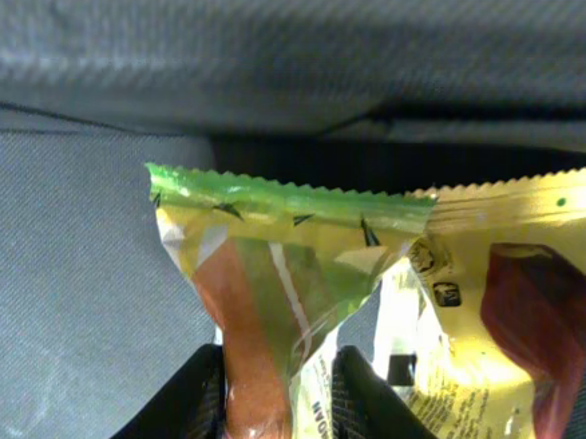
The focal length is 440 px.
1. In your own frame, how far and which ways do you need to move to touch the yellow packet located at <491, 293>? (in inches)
That's 2.0 inches to the right, 0.4 inches up and 0.5 inches forward.
